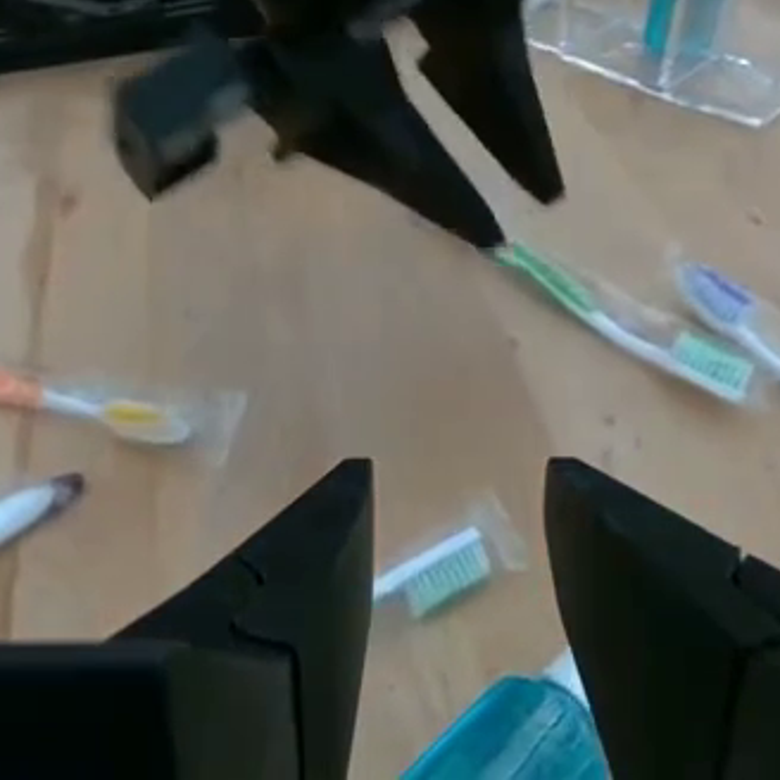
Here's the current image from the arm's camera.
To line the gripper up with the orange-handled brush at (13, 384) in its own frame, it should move 15.6 cm to the left and 5.9 cm down.
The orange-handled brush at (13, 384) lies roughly 24.5 cm from the fingertips.
